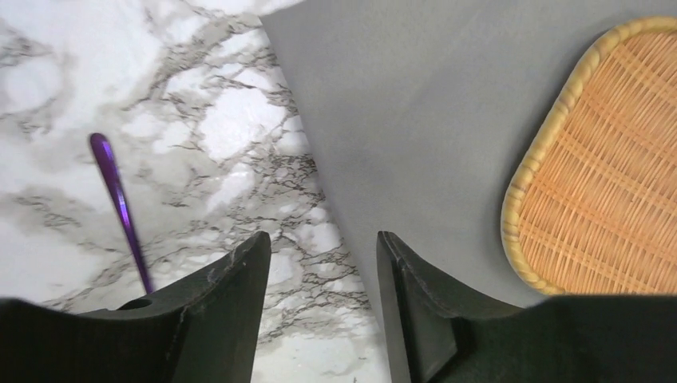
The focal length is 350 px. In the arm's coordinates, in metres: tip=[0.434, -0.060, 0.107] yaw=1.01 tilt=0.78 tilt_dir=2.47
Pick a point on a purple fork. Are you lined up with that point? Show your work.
Purple fork: at (100, 144)
Spot straight below the gripper: (315, 208)
Error right in the picture ≈ -0.138 m
Error up in the picture ≈ 0.045 m
Picture right, in the arm's axes = (cos(yaw), sin(yaw)) = (cos(1.01), sin(1.01)) = (0.532, 0.847)
Picture up, in the arm's axes = (-sin(yaw), cos(yaw)) = (-0.847, 0.532)
Move = error right · picture right + error up · picture up = -0.138 · (0.532, 0.847) + 0.045 · (-0.847, 0.532) = (-0.112, -0.093) m
Target = tip + move = (0.434, -0.060) + (-0.112, -0.093) = (0.322, -0.153) m
Length of the move = √((-0.112)² + (-0.093)²) = 0.146 m
Lined up (within 0.02 m)? 0.146 ≥ 0.02, so no
